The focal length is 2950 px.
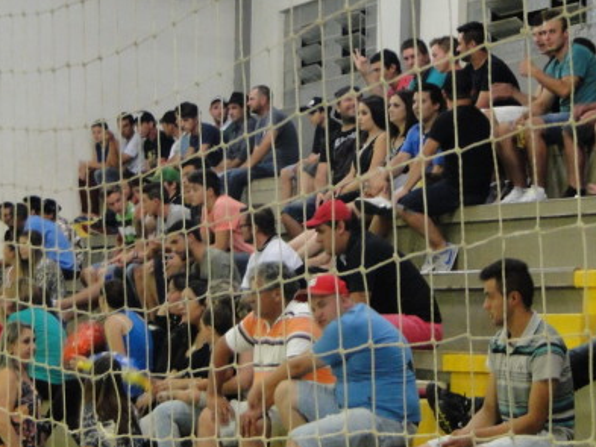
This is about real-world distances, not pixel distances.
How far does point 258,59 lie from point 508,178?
28.7ft

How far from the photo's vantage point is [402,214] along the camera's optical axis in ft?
43.0

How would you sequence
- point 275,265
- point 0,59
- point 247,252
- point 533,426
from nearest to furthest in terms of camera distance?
point 533,426 < point 275,265 < point 247,252 < point 0,59

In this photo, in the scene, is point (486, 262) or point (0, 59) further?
point (0, 59)

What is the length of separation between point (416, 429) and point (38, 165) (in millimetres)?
11126

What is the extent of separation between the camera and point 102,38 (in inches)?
778

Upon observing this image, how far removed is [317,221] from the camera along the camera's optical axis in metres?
11.6

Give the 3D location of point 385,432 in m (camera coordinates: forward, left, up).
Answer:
(9.52, -0.28, -0.68)

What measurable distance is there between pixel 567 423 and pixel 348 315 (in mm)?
1315

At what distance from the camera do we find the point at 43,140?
66.0 feet

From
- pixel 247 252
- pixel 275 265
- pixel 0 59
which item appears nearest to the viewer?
pixel 275 265

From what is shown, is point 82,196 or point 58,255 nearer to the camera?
point 58,255

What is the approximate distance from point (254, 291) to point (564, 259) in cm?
161

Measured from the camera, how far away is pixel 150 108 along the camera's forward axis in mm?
20225

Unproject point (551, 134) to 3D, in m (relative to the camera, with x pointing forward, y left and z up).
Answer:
(13.33, -1.15, 0.41)

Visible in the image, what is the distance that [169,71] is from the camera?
17312 mm

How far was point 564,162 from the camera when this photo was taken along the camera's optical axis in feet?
43.6

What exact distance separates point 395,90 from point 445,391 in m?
5.66

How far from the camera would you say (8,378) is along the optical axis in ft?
42.0

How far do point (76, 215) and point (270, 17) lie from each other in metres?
2.38

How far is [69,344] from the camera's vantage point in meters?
12.9

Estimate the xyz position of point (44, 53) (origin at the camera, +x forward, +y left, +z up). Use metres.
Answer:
(18.68, 1.60, 1.08)

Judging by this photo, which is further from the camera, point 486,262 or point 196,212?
point 196,212
